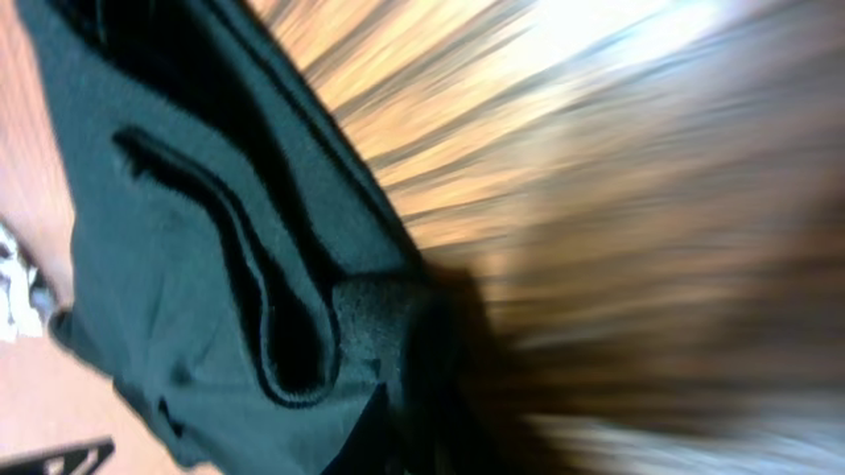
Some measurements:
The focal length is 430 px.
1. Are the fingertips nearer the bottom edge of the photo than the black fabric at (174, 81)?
yes
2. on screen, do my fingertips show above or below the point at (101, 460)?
above
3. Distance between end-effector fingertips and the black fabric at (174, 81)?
3.2 inches
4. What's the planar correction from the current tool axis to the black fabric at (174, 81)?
left: 1.9 inches; up: 2.5 inches
